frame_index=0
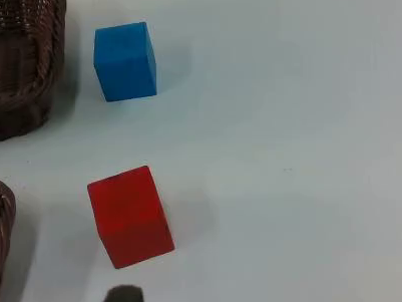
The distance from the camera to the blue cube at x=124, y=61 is 21.2 inches.
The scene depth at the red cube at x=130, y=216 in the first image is 16.8 inches.
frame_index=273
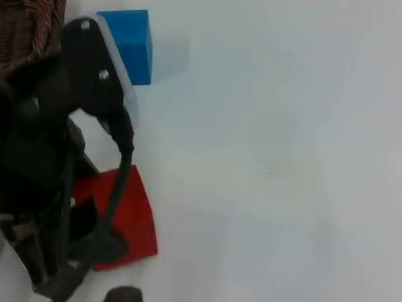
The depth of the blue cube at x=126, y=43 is 21.0 inches.
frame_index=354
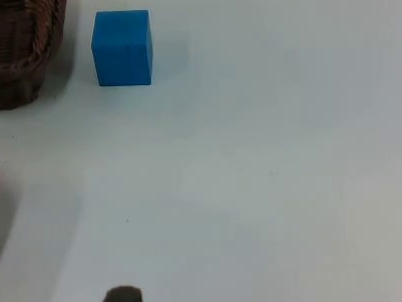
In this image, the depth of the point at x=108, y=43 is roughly 21.0 inches.
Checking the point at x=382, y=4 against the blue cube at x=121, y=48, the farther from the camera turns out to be the point at x=382, y=4.
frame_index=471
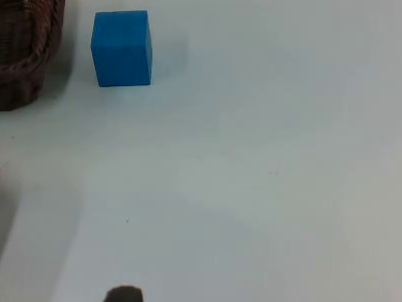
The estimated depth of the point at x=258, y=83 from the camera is 22.3 inches.
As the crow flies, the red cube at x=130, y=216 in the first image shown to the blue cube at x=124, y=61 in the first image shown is 6.7 inches.
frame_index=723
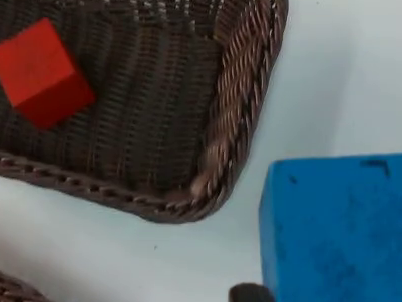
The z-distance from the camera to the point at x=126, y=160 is 17.1 inches.
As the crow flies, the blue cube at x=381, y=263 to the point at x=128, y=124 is 13.5 inches.
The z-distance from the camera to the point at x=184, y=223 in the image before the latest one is 18.4 inches.
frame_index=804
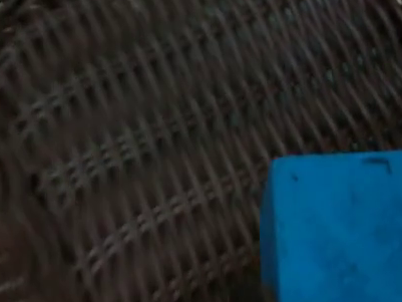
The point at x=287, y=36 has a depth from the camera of 7.8 inches.
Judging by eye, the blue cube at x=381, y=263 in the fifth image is 4.5 inches from the camera.
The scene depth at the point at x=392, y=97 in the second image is 21.7 inches.
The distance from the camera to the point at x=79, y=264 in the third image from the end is 17.5 inches.
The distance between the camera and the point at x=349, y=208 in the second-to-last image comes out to 4.7 inches.
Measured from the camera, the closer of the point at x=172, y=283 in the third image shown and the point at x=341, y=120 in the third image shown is the point at x=172, y=283 in the third image shown.
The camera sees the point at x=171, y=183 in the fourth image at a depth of 19.4 inches.
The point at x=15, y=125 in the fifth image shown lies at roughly 17.8 inches from the camera.
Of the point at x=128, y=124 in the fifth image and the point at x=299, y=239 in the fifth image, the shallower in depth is the point at x=299, y=239 in the fifth image.
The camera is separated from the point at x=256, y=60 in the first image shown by 23.1 inches.
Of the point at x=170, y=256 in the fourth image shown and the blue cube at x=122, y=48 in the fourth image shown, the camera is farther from the blue cube at x=122, y=48 in the fourth image shown.
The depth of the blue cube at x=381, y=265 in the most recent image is 4.9 inches.
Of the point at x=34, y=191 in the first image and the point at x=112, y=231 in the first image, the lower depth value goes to the point at x=112, y=231 in the first image.
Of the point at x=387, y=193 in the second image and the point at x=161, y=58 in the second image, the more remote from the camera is the point at x=161, y=58 in the second image.
